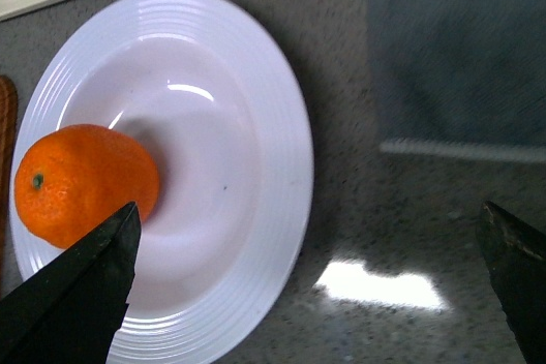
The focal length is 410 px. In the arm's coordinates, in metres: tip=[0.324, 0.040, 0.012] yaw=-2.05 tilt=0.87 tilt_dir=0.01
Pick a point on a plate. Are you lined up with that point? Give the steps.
Plate: at (173, 68)
Where the gripper would land if it went straight down: (395, 213)
Error right in the image ~ -0.131 m
Error up in the image ~ 0.087 m
Image right, in the arm's axes = (cos(yaw), sin(yaw)) = (cos(-2.05), sin(-2.05)) = (-0.461, -0.887)
Image up, in the arm's axes = (-sin(yaw), cos(yaw)) = (0.887, -0.461)
Move = error right * image right + error up * image up = -0.131 * (-0.461, -0.887) + 0.087 * (0.887, -0.461) = (0.138, 0.076) m
Goal = tip + move = (0.324, 0.040) + (0.138, 0.076) = (0.462, 0.116) m
Distance to move = sqrt(0.138**2 + 0.076**2) = 0.158 m
Lined up (within 0.02 m)? 0.158 >= 0.02, so no
